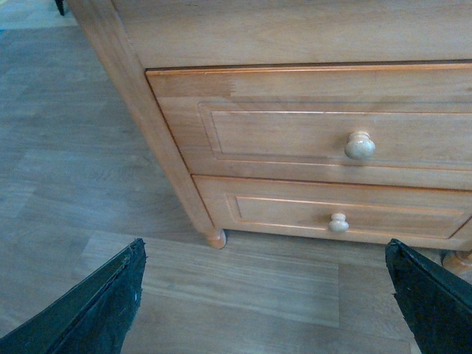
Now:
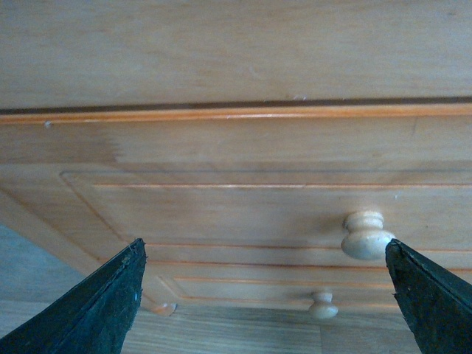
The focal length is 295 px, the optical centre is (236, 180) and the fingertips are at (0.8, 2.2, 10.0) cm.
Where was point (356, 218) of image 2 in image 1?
[353, 134]
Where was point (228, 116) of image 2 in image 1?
[289, 70]
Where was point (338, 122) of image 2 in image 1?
[339, 73]
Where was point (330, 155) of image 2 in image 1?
[336, 92]
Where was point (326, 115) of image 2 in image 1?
[333, 69]
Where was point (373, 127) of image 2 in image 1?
[355, 76]
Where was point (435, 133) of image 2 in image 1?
[386, 79]
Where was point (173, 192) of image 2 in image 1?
[254, 116]
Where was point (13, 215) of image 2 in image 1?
[157, 135]
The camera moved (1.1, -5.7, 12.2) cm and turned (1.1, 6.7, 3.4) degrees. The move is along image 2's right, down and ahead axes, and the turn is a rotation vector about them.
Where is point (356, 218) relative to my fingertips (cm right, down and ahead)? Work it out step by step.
Match in image 1: (353, 134)
Lens distortion: small
Without the rotation = (353, 134) rotated by (-1.1, -6.7, -3.4) degrees = (312, 136)
Disparity in y = 136 - 218 = -82 px
Pixels from centre = 136 - 180 = -44 px
Depth = (focal length × move down - pixels from centre × move ahead) / disparity = (295 × (-5.7) - (-44) × 12.2) / (-82) = (-1681.5 - (-536.8)) / (-82) = -1144.7 / (-82) = 14.0 cm
Right of the camera = (x - centre x) × depth / focal length = (356 - 236) × 14.0 / 295 = 5.7 cm
Down from the camera = (y - centre y) × depth / focal length = (218 - 180) × 14.0 / 295 = 1.8 cm
Offset = (right, down, depth) - fingertips = (5.7, 1.8, 14.0) - (0.8, 2.2, 10.0) = (4.9, -0.4, 4.0) cm
Between the fingers? no
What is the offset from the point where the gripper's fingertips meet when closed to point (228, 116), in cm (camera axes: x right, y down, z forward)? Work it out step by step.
Match in image 1: (289, 70)
Lens distortion: small
Without the rotation = (289, 70) rotated by (-1.1, -6.7, -3.4) degrees = (247, 76)
Disparity in y = 76 - 116 = -40 px
Pixels from centre = 76 - 180 = -104 px
Depth = (focal length × move down - pixels from centre × move ahead) / disparity = (295 × (-5.7) - (-104) × 12.2) / (-40) = (-1681.5 - (-1268.8)) / (-40) = -412.7 / (-40) = 10.3 cm
Right of the camera = (x - centre x) × depth / focal length = (228 - 236) × 10.3 / 295 = -0.3 cm
Down from the camera = (y - centre y) × depth / focal length = (116 - 180) × 10.3 / 295 = -2.2 cm
Offset = (right, down, depth) - fingertips = (-0.3, -2.2, 10.3) - (0.8, 2.2, 10.0) = (-1.1, -4.4, 0.3) cm
Between the fingers? no
